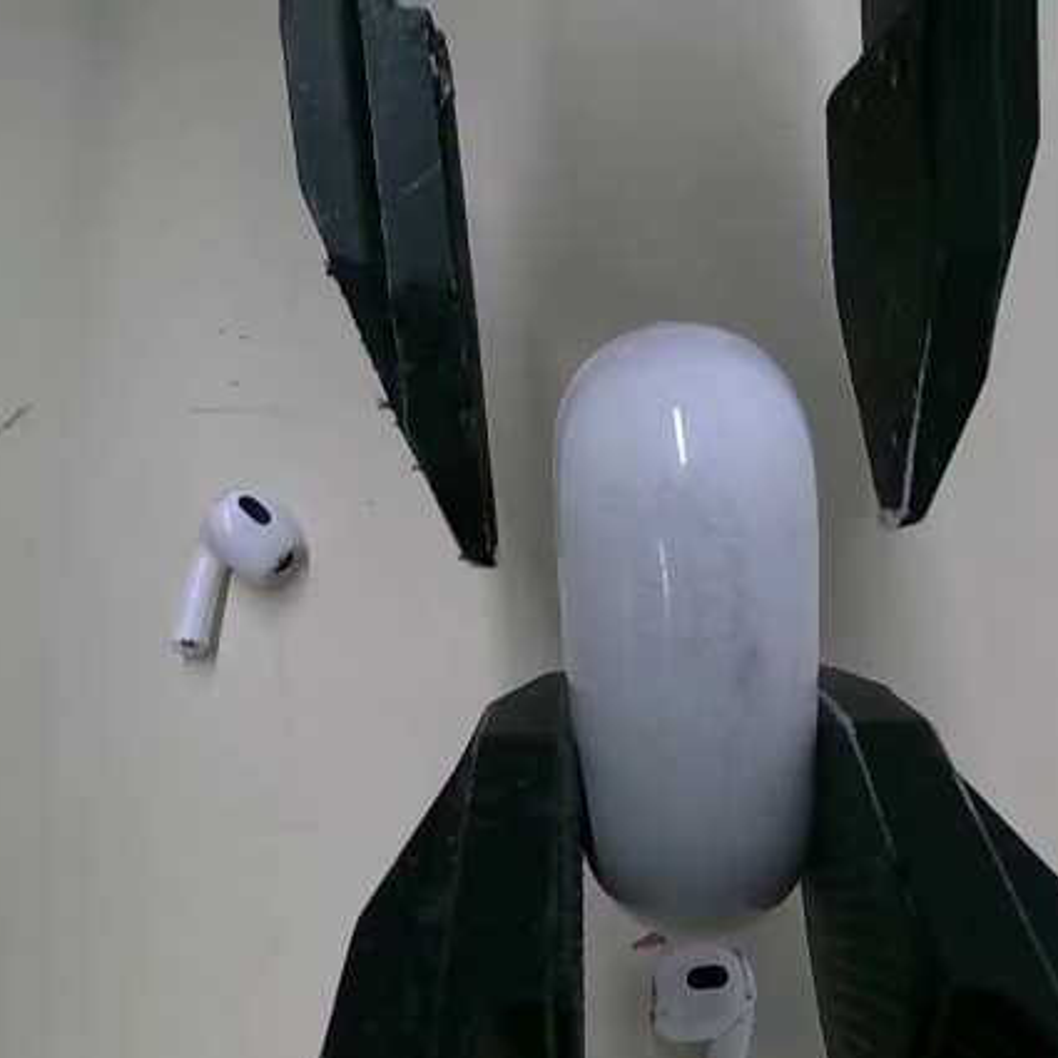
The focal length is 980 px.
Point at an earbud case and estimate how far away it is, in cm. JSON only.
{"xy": [688, 648], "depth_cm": 7.5}
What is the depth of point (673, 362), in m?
0.080
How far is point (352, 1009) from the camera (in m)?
0.061
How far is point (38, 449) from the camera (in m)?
0.182
